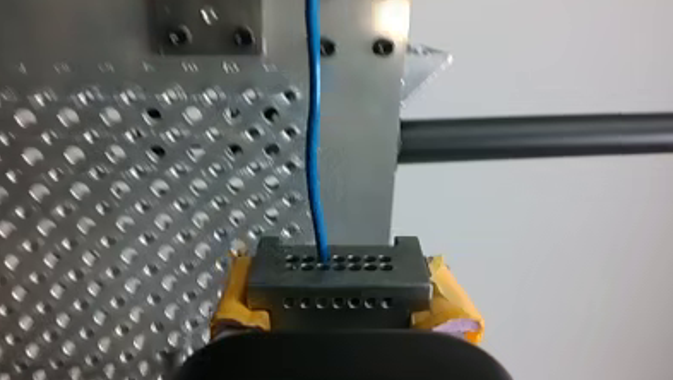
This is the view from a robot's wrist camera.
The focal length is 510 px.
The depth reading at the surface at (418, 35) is 31.6 cm.
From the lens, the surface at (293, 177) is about 28.9 cm away.
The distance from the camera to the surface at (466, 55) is 32.7 cm.
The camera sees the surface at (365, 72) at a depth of 27.5 cm.
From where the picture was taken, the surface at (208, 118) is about 26.9 cm away.
